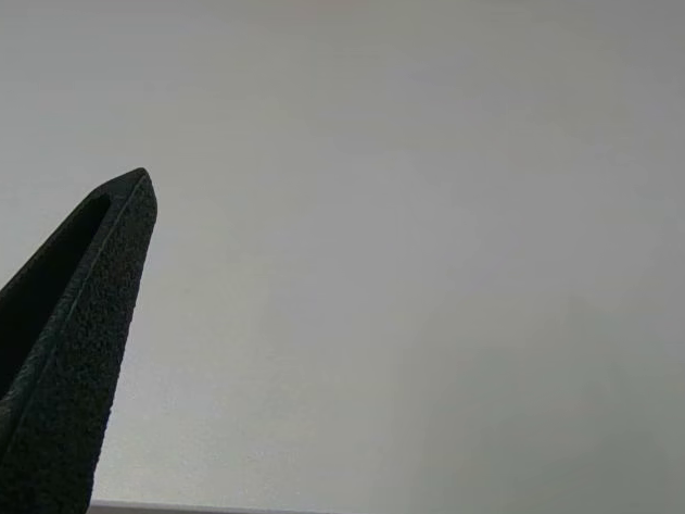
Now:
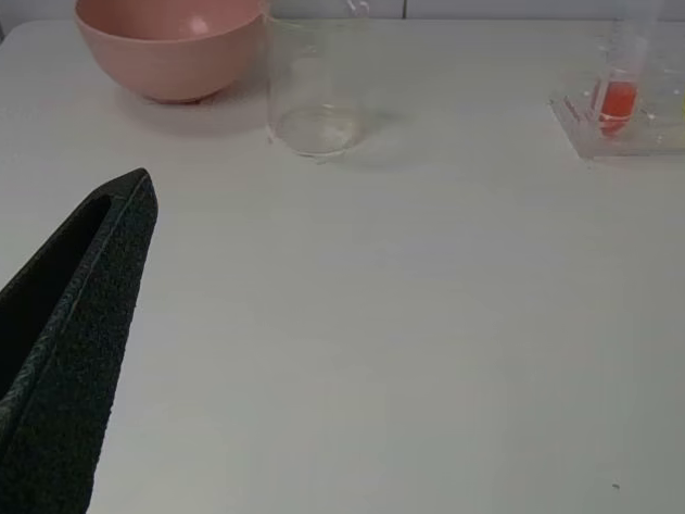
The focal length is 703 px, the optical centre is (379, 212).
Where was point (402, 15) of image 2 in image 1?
out of view
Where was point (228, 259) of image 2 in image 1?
[320, 68]
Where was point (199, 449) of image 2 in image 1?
[274, 249]
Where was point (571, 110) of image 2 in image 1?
out of view
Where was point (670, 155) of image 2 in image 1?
out of view
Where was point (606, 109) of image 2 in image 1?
out of view
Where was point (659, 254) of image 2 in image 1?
out of view
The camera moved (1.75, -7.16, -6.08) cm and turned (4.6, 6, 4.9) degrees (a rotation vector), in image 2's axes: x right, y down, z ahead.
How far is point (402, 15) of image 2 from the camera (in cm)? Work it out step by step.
Match in image 1: out of view, so can't triangulate
Depth by eye ≈ 73.4 cm
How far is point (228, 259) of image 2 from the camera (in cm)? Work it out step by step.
Match in image 1: (320, 68)
Lens distortion: small
With the camera's turn undone = (320, 68) rotated by (-4.6, -6, -4.9) degrees = (236, 133)
Shift in y = 133 − 259 = -126 px
Pixels from centre = 133 − 212 = -79 px
Depth = (focal length × move down − pixels from centre × move ahead) ÷ shift = (703 × (-7.16) − (-79) × (-6.08)) ÷ (-126) = (-5033.48 − 480.32) ÷ (-126) = -5513.8 ÷ (-126) = 43.8 cm
